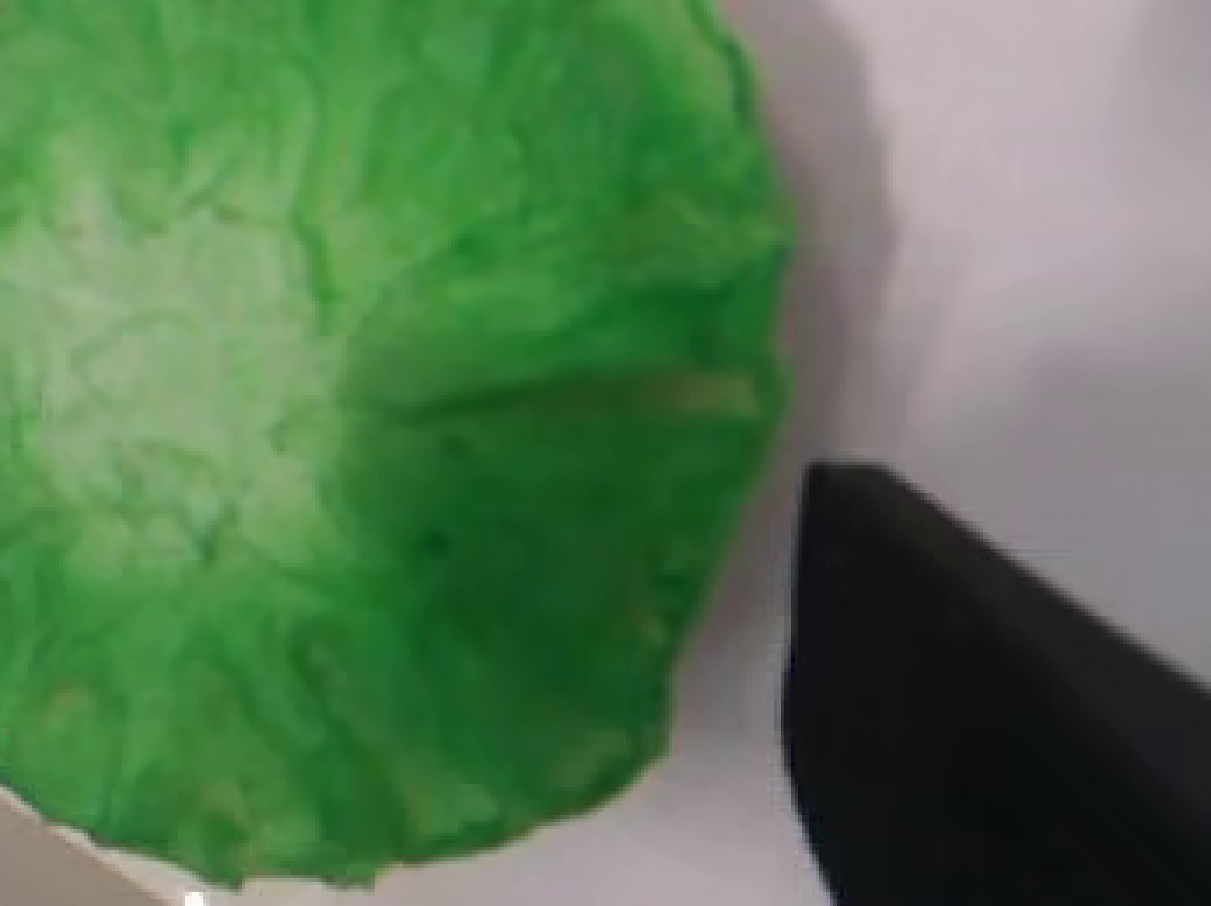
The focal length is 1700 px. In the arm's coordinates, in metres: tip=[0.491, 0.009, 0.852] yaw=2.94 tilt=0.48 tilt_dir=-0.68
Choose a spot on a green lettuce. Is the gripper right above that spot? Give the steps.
Green lettuce: at (257, 183)
Spot straight below the gripper: (544, 423)
Offset right in the image ~ -0.031 m
Offset up in the image ~ 0.021 m
Image right, in the arm's axes = (cos(yaw), sin(yaw)) = (cos(2.94), sin(2.94)) = (-0.980, 0.200)
Image up, in the arm's axes = (-sin(yaw), cos(yaw)) = (-0.200, -0.980)
Move = offset right * image right + offset up * image up = -0.031 * (-0.980, 0.200) + 0.021 * (-0.200, -0.980) = (0.026, -0.027) m
New position = tip + move = (0.491, 0.009) + (0.026, -0.027) = (0.517, -0.018) m
Distance to move = sqrt(0.026**2 + (-0.027)**2) = 0.037 m
Lined up (within 0.02 m)? 0.037 >= 0.02, so no
